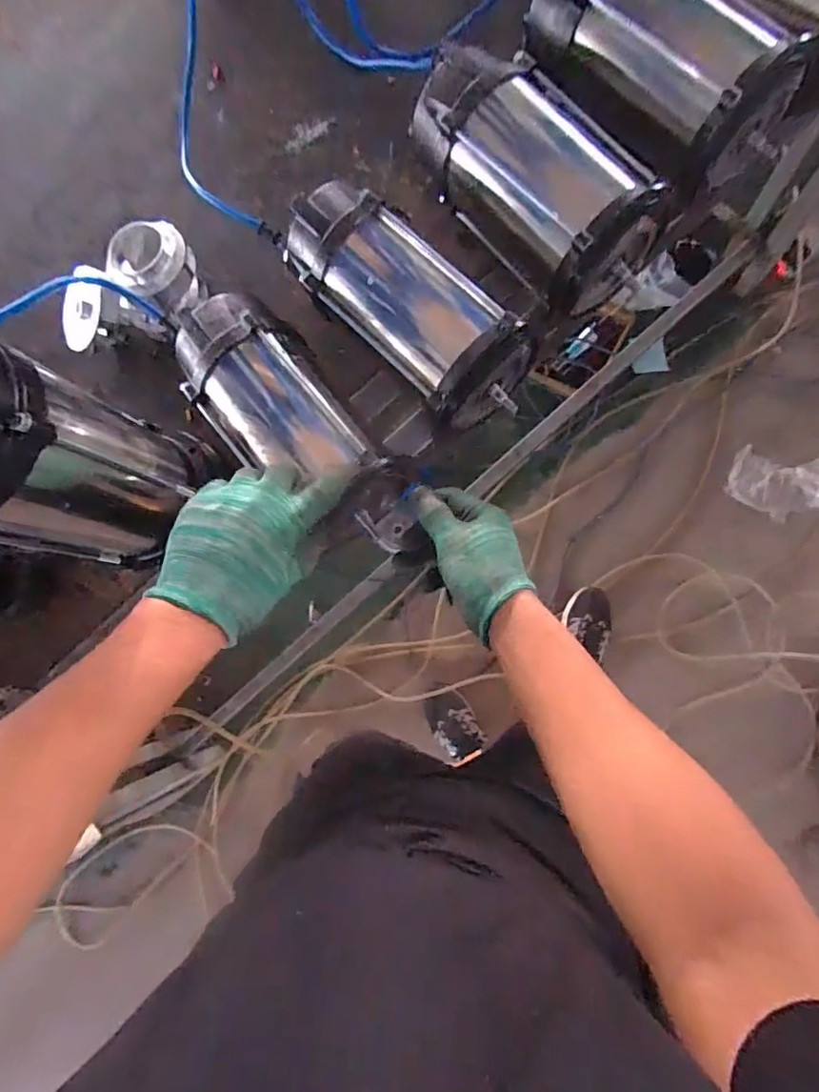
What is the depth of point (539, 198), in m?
0.47
